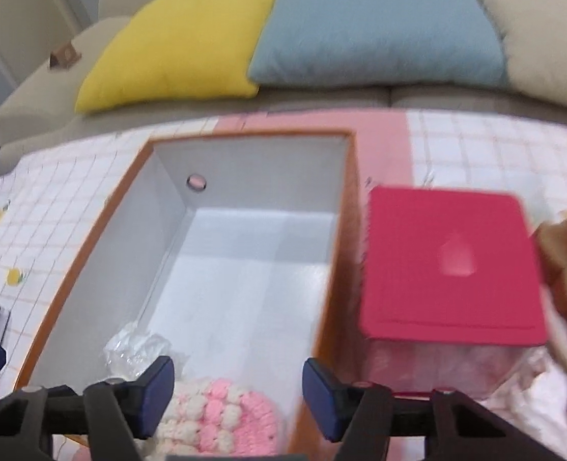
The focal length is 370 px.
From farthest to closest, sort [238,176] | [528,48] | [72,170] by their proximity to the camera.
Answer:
[72,170]
[528,48]
[238,176]

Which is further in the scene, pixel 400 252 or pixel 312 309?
pixel 312 309

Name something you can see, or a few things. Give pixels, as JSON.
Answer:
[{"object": "red-lidded clear container", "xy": [451, 263]}]

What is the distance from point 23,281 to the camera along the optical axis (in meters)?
0.46

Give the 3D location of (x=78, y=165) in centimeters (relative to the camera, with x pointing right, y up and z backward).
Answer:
(-37.0, 12.9, -62.2)

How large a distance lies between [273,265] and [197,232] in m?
0.11

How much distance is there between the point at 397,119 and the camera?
1.676ft

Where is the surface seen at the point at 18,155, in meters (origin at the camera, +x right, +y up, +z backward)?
(-0.688, 0.223, -0.821)

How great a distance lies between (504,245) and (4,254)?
679 mm

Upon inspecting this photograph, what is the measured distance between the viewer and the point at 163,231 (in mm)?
419

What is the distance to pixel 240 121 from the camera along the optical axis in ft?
1.91

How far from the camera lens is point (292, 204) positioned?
0.42 metres

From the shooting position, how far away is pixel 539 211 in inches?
14.59

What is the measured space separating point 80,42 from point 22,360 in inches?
41.23

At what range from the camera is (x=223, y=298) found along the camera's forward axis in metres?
0.38

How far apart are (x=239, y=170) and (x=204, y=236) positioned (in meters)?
0.09

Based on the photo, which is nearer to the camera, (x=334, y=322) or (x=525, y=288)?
(x=525, y=288)

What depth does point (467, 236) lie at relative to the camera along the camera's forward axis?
23.2 centimetres
